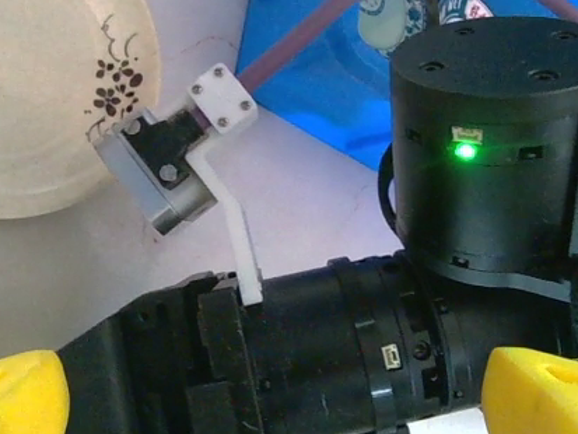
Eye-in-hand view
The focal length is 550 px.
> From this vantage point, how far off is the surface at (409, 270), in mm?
It's roughly 182 millimeters from the lens.
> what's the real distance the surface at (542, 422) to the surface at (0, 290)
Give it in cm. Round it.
Straight line: 21 centimeters.
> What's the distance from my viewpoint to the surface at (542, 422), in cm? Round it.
Estimated at 8 centimeters.
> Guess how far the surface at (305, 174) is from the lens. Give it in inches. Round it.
The camera is 14 inches from the surface at (305, 174).
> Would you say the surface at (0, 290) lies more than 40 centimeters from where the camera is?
No
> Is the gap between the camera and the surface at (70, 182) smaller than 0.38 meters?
Yes
